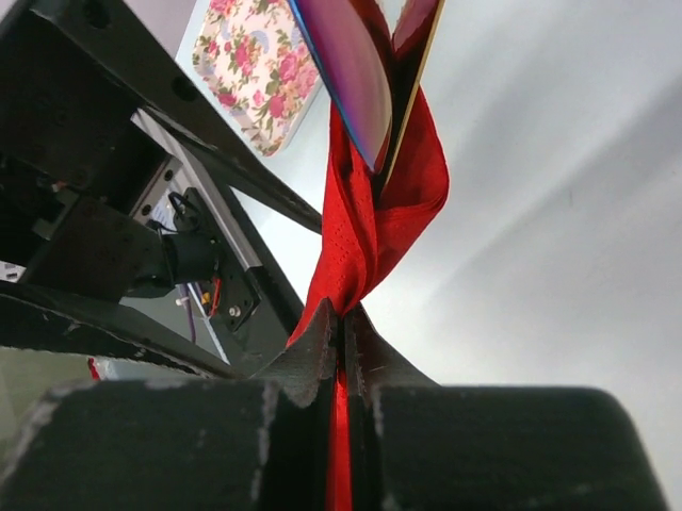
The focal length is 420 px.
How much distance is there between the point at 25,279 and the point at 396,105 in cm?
15.1

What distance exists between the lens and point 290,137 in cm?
43.5

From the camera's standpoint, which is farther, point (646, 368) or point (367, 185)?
point (646, 368)

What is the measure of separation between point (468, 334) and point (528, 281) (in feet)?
0.207

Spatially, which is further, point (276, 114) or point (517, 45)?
point (276, 114)

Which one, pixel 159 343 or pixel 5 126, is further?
pixel 159 343

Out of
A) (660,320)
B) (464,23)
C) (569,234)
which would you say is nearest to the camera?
(660,320)

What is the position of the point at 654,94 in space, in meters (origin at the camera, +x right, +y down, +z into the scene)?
(0.181, -0.096, 0.241)

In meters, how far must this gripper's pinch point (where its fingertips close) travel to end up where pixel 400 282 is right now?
0.219

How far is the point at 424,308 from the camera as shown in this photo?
348 mm

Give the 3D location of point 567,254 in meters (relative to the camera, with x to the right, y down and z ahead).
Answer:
(0.148, -0.002, 0.276)

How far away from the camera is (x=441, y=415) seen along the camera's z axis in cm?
3.2

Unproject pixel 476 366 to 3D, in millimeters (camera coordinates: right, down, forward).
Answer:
(102, 84, 322)

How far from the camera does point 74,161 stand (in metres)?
0.151

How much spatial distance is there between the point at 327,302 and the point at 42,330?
0.320 feet

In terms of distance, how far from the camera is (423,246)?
34.5 centimetres

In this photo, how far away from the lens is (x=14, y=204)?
15.3 centimetres

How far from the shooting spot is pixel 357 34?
83 millimetres

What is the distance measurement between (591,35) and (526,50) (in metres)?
0.039

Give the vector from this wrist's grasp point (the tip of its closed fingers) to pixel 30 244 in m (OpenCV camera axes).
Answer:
(-0.123, -0.022, 0.013)

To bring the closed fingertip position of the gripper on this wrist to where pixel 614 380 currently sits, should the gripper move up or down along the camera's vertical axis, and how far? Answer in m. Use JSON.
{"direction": "down", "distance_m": 0.062}

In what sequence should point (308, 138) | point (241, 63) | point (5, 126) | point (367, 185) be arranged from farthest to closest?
point (241, 63) > point (308, 138) > point (5, 126) > point (367, 185)

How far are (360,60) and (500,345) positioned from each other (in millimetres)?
272

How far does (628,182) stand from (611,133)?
1.27 inches

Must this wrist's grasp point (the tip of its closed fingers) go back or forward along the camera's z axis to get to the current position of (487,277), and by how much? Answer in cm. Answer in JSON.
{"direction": "forward", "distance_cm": 16.3}

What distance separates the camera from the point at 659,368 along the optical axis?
9.76 inches

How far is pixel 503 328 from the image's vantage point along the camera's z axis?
1.008 ft
